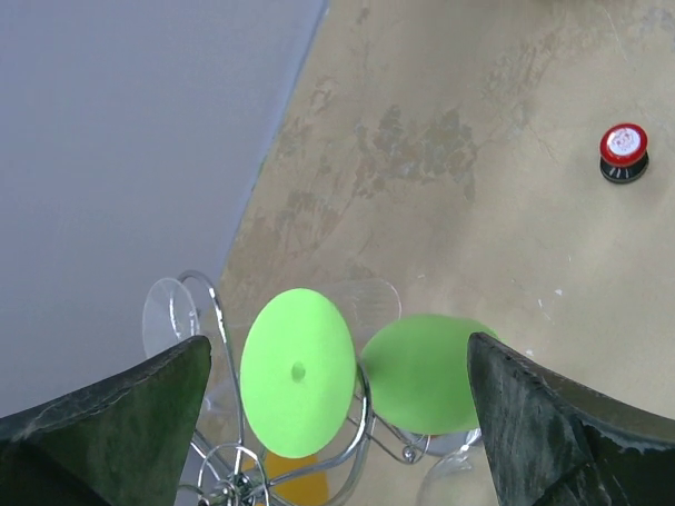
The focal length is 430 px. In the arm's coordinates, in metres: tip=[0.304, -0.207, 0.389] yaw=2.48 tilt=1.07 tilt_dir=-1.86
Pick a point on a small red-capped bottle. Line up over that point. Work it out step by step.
Small red-capped bottle: pixel (624, 144)
Spot straight below the gripper: (545, 328)
Offset right in the picture ≈ 0.087 m
Offset up in the picture ≈ 0.157 m
Picture right, in the arm's axes = (cos(yaw), sin(yaw)) = (cos(2.48), sin(2.48)) = (-0.789, 0.614)
Picture up, in the arm's axes = (-sin(yaw), cos(yaw)) = (-0.614, -0.789)
Move = offset right · picture right + offset up · picture up = 0.087 · (-0.789, 0.614) + 0.157 · (-0.614, -0.789) = (-0.165, -0.070) m
Target = tip + move = (0.304, -0.207) + (-0.165, -0.070) = (0.139, -0.277) m
Distance to move = √((-0.165)² + (-0.070)²) = 0.179 m
Lined up to begin with (within 0.02 m)? 0.179 ≥ 0.02, so no
